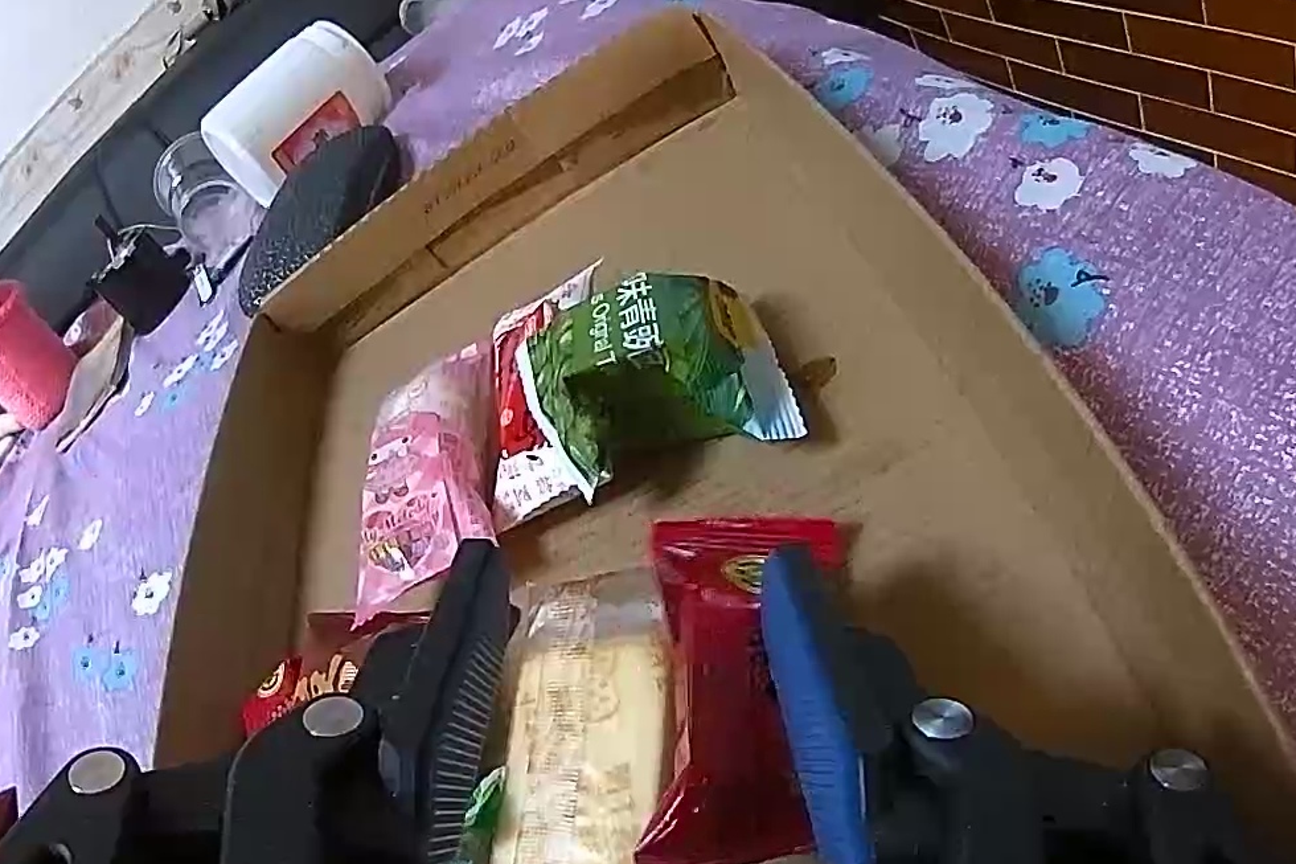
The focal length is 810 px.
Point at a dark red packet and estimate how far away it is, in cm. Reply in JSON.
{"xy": [733, 801], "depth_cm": 10.7}
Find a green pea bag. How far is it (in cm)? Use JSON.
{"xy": [667, 359], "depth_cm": 16.6}
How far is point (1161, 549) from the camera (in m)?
0.09
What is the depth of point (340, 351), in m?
0.31
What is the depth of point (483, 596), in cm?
10.7
